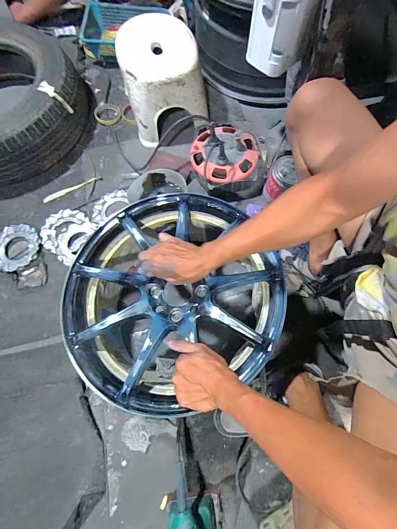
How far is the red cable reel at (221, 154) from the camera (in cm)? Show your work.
Opposite edges: (190, 154), (261, 155)
Physical span ≈ 22.1 cm
Apparent span = √((261 - 190)² + (155 - 154)²) = 71 px
Focal length ≈ 260 px
Distance = focal length · physical span / apparent span = 260 · 22.1 / 71 = 80.9 cm
